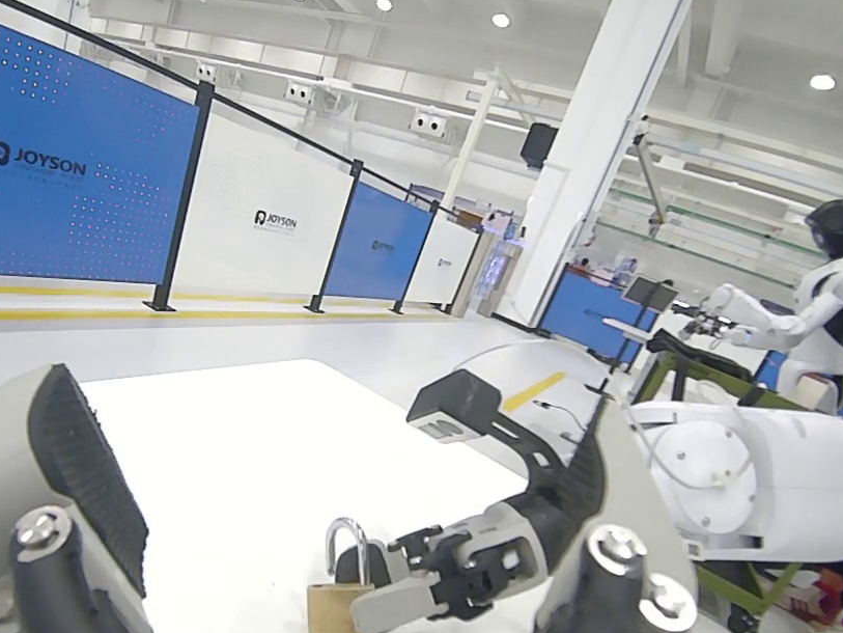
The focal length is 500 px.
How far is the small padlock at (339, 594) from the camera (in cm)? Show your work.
True size ≈ 3.3 cm
Edge pixels: (307, 589), (358, 597)
Size in the image = √((358 − 307)² + (597 − 589)²) = 52 px
Distance = focal length × true size ÷ size in the image = 500 × 3.3 ÷ 52 = 31.7 cm
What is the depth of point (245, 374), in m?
0.701
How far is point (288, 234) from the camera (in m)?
3.304
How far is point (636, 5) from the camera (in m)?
4.964
